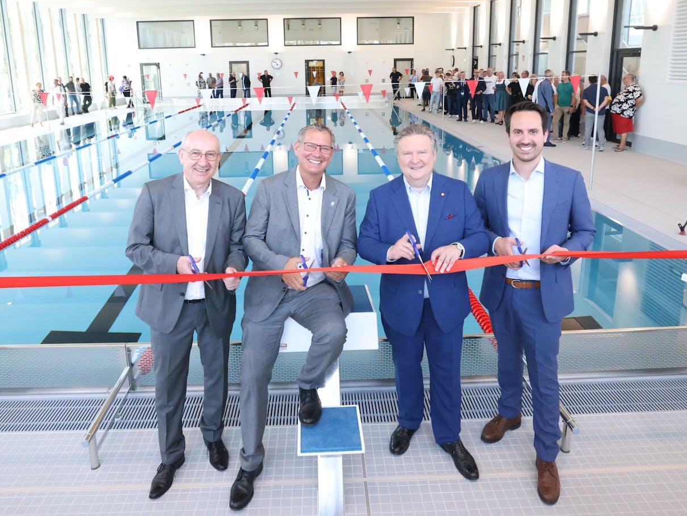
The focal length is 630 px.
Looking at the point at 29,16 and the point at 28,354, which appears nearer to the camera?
the point at 28,354

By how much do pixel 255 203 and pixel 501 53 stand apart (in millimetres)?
23173

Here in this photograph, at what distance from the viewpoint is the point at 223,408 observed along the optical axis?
287 cm

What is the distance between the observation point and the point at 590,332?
353 centimetres

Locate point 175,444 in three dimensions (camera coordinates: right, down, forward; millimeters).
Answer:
(-709, 791, 2711)

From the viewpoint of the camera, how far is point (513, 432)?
117 inches

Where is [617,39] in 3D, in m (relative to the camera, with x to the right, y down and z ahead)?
(6.09, -4.86, 13.65)

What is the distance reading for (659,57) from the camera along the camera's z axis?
11.8 m

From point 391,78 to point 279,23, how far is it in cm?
786

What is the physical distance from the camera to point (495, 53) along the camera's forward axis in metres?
24.7

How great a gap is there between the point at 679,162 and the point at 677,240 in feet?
19.8

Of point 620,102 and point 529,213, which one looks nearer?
point 529,213

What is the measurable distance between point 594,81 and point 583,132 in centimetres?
231

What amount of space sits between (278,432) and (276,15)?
110 ft

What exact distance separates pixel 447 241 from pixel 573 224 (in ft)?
1.77

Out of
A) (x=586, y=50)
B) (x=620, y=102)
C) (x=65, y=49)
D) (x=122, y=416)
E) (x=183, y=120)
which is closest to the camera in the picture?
(x=122, y=416)

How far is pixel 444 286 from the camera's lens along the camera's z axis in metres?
2.64

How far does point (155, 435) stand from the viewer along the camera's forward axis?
9.87 ft

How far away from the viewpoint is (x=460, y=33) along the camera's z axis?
3142 centimetres

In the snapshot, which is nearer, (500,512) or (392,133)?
(500,512)

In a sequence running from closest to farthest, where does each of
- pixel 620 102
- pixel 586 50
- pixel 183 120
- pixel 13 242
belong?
pixel 13 242
pixel 620 102
pixel 586 50
pixel 183 120

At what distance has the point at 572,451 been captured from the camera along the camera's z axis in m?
2.81

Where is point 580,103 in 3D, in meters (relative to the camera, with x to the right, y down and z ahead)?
(5.67, -3.70, 14.72)
